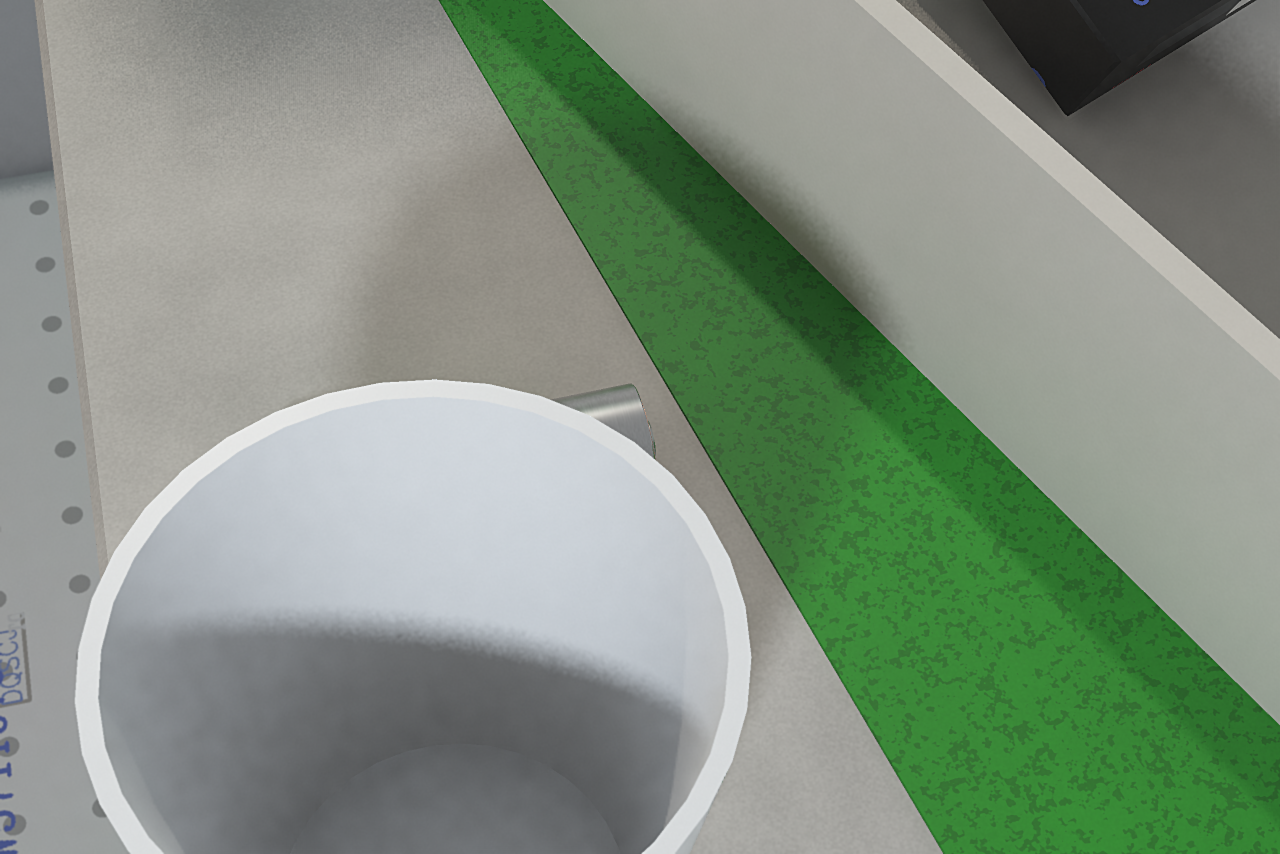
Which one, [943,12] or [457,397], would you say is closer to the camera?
[457,397]

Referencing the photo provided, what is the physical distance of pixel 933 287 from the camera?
424mm

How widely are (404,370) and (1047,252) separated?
0.127 metres

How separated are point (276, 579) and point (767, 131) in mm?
145

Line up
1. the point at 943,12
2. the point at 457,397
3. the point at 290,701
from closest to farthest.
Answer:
the point at 457,397 → the point at 290,701 → the point at 943,12

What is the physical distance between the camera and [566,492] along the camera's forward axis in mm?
344

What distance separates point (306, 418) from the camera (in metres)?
0.334

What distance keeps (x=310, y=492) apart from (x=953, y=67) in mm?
128

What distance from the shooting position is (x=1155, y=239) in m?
0.367

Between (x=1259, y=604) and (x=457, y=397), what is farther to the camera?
(x=1259, y=604)

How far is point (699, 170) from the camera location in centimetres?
47.2

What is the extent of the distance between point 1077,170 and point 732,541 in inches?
3.74

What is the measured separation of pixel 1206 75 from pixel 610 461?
0.207 m

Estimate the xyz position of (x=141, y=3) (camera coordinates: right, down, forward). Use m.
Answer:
(-0.106, -0.090, 0.499)

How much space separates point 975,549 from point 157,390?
155 mm

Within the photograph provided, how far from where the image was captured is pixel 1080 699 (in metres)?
0.405

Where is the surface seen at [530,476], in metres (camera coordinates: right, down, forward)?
(-0.016, 0.007, 0.345)

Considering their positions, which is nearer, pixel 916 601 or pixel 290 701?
pixel 290 701

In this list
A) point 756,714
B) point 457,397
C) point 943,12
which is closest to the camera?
point 457,397

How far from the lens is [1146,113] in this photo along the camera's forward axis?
47.7cm

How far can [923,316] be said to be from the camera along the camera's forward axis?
0.432 meters

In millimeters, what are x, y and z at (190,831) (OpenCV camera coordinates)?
(-64, 58, 338)

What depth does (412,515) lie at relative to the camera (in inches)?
13.96
